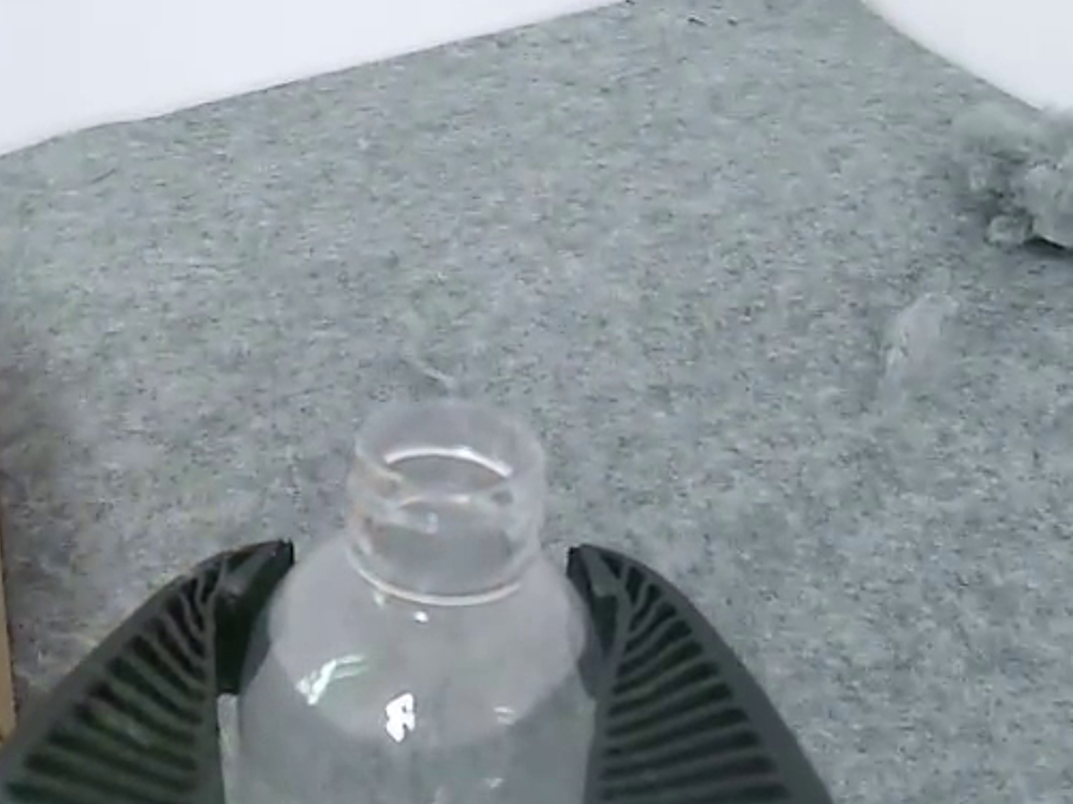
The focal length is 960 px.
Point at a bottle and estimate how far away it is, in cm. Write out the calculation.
Location: (413, 710)
Edges: (253, 640), (586, 640)
Span in pixels = 586 − 253 = 333 px
True span ≈ 4.0 cm
Depth = focal length × true span ÷ span in pixels = 960 × 4.0 ÷ 333 = 11.5 cm
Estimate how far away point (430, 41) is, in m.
0.519
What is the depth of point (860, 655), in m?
0.270
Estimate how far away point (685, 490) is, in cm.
31.0
